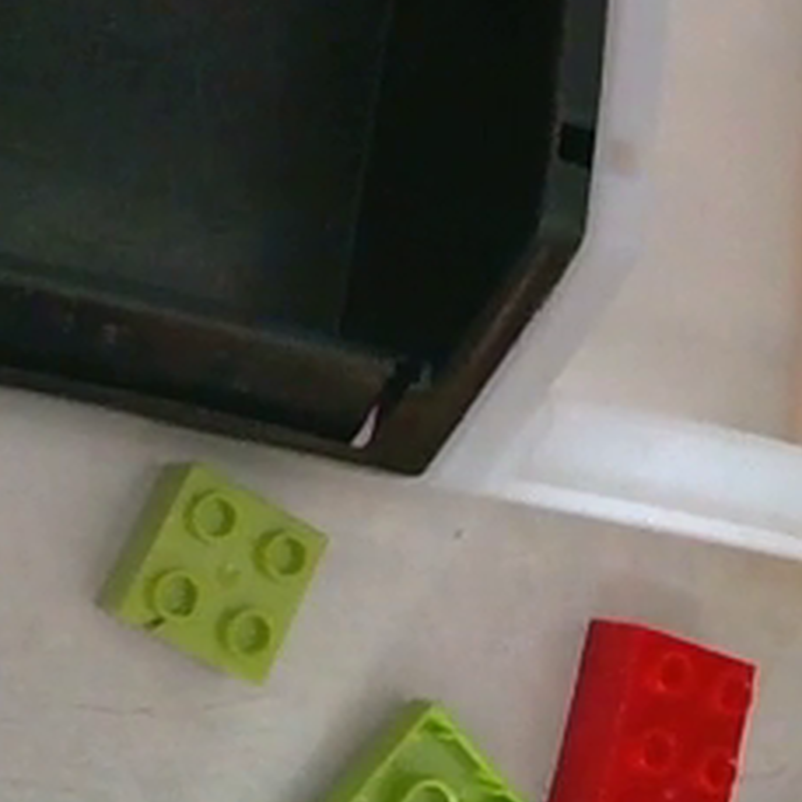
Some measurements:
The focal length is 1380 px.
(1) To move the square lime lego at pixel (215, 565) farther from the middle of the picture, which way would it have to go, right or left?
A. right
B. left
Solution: B
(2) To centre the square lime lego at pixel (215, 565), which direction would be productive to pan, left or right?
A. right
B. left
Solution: B
